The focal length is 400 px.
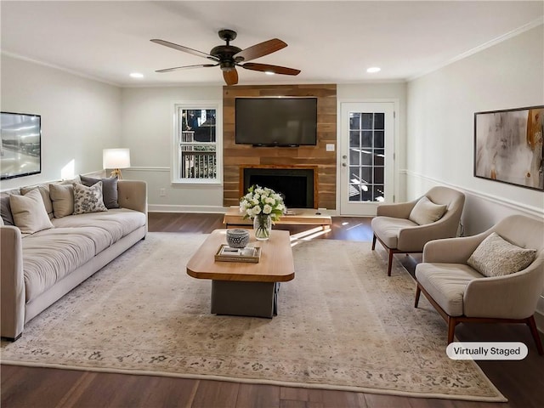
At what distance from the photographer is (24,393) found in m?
2.07

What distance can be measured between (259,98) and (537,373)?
5.53m

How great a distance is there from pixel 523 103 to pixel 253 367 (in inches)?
119

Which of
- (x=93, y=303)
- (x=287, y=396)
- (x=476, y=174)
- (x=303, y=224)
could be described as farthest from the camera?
(x=303, y=224)

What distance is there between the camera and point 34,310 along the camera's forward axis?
2.84m

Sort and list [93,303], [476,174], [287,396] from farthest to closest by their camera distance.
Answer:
[476,174] > [93,303] > [287,396]

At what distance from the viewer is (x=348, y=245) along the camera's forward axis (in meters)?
5.11

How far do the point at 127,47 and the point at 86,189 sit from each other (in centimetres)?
175

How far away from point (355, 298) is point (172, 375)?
1717 millimetres

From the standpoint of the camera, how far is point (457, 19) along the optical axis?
10.5ft

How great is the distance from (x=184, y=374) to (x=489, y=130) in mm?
3497

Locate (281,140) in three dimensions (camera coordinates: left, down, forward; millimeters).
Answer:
(-166, -1073, 6750)

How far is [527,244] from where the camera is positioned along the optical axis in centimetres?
279

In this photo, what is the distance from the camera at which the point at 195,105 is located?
7.04 m

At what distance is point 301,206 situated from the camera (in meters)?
6.89

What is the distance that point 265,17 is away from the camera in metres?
3.13

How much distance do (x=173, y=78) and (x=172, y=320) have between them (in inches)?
181

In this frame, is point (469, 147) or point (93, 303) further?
point (469, 147)

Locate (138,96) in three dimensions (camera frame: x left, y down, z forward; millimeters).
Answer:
(2388, -1918, 7102)

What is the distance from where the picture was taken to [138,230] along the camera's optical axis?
4961mm

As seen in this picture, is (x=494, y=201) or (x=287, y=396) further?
(x=494, y=201)

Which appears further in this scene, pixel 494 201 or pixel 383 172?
pixel 383 172

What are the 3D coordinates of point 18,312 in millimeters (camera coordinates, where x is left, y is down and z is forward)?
(1660, 709, 2605)
